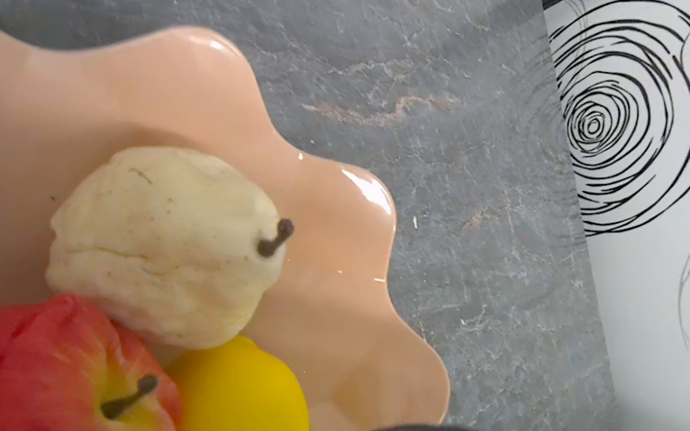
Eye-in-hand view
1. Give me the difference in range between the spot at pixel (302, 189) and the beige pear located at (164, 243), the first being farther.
9.2 cm
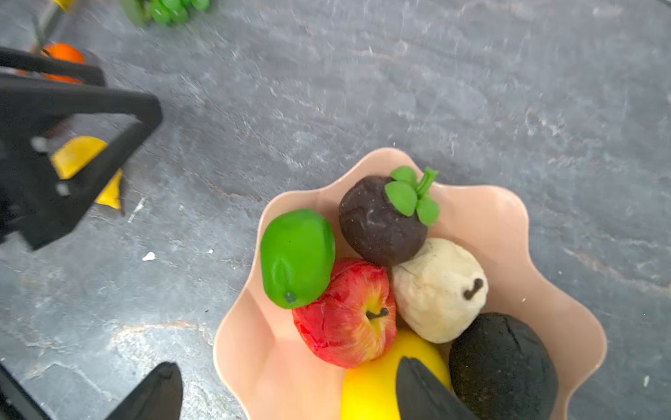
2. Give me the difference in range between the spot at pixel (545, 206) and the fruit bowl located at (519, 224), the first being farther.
8.0 cm
